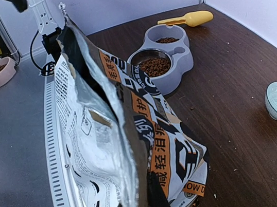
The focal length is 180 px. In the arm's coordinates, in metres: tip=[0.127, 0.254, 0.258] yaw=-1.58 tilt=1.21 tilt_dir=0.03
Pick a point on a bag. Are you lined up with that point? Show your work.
Bag: pixel (143, 132)
Going straight down, the gripper lands at: (144, 178)
Offset right in the image ≈ 0.002 m
Offset up in the image ≈ 0.026 m
Image right, in the arm's axes = (cos(yaw), sin(yaw)) = (cos(-1.58), sin(-1.58)) = (-0.009, -1.000)
Image up, in the arm's axes = (-sin(yaw), cos(yaw)) = (1.000, -0.009)
Move = offset right × image right + offset up × image up = 0.002 × (-0.009, -1.000) + 0.026 × (1.000, -0.009) = (0.026, -0.002) m
Target = tip + move = (0.127, 0.254) + (0.026, -0.002) = (0.153, 0.252) m
Distance to move = √(0.026² + (-0.002)²) = 0.026 m
Lined up (within 0.02 m)? 0.026 ≥ 0.02, so no
